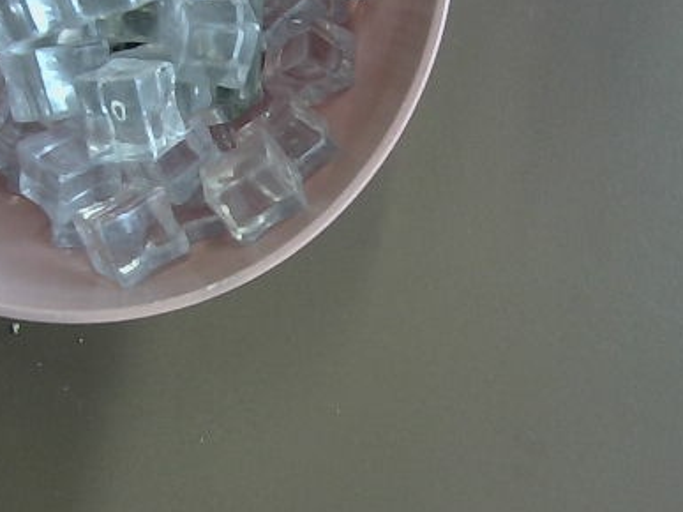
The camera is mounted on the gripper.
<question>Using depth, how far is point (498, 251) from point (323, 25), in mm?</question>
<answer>114 mm</answer>
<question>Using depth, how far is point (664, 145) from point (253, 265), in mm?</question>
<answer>181 mm</answer>
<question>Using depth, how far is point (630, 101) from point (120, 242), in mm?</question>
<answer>198 mm</answer>
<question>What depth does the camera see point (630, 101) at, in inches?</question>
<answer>12 in</answer>
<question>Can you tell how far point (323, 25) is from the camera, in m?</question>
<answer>0.26 m</answer>
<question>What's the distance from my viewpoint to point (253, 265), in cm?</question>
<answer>22 cm</answer>
